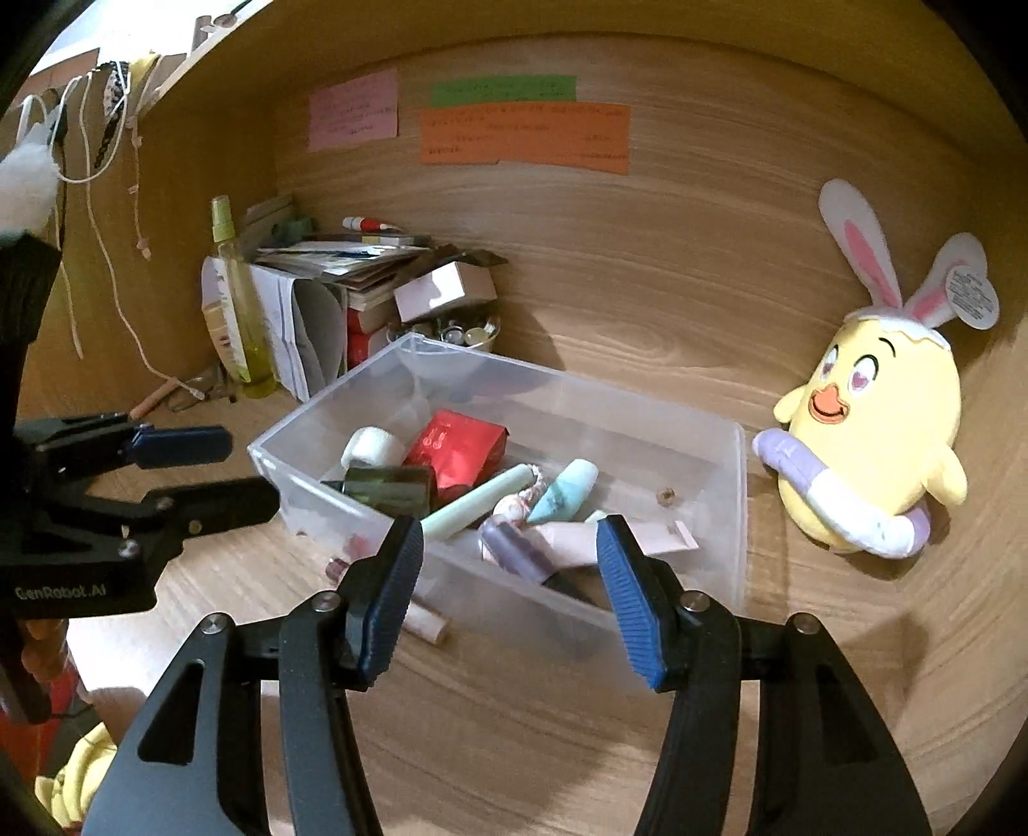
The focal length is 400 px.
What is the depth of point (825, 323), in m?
0.257
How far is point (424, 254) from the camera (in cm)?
32.5
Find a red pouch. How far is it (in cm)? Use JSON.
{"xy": [460, 450], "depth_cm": 27.4}
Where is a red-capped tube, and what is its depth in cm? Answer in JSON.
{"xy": [425, 620], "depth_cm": 18.7}
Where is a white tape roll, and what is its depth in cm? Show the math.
Position in the image: (373, 447)
Edges: (343, 450), (403, 443)
Span in the image = √((403 - 343)² + (450 - 443)²) = 60 px
Real span ≈ 4.0 cm
Distance = focal length × real span / span in the image = 400 × 4.0 / 60 = 26.7 cm
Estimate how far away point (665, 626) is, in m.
0.068
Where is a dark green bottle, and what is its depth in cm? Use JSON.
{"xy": [386, 489], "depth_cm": 21.6}
